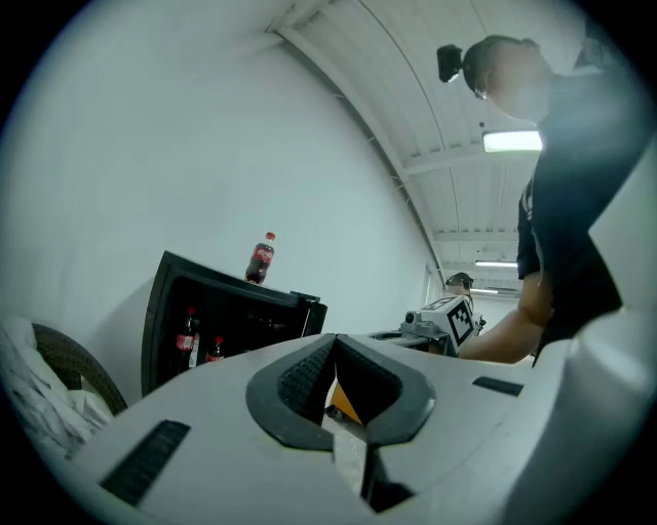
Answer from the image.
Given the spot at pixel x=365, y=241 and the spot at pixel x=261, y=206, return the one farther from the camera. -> That would be the spot at pixel x=365, y=241.
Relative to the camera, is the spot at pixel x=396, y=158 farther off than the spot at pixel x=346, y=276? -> Yes
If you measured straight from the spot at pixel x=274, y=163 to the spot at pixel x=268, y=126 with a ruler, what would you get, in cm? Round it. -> It's about 24 centimeters.
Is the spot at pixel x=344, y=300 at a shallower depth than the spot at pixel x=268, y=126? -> No
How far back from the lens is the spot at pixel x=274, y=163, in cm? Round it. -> Depth: 72 centimeters.
